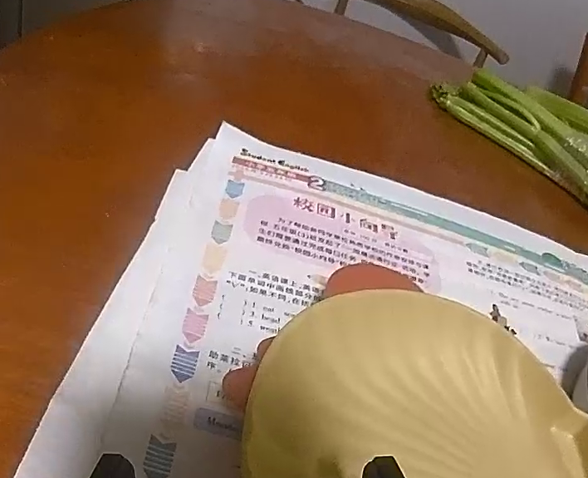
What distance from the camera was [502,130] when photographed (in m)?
0.463

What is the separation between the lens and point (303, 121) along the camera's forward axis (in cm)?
36.3

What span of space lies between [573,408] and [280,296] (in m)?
0.135

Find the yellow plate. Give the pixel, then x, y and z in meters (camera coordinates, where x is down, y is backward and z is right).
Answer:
(413, 396), at (0.052, -0.164, 0.041)

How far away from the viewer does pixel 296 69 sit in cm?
44.3

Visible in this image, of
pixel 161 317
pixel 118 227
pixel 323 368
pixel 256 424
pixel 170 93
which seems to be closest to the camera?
pixel 256 424

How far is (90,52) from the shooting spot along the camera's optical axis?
37.3 centimetres

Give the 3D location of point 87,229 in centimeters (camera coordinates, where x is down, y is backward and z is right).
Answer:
(-0.6, -22.2, -9.4)

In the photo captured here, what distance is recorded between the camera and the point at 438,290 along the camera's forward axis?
0.863 ft

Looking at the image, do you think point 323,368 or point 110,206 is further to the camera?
point 110,206

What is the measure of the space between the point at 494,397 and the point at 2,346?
185 mm

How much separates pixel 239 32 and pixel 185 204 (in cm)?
30.6

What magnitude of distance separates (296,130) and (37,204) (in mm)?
183

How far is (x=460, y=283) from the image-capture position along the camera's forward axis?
10.76 inches

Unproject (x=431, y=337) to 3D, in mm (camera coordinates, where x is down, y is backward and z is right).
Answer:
(35, -183, 51)

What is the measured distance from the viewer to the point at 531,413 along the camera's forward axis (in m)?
0.175

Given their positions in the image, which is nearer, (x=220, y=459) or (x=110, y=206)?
(x=220, y=459)

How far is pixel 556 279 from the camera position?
31.1 centimetres
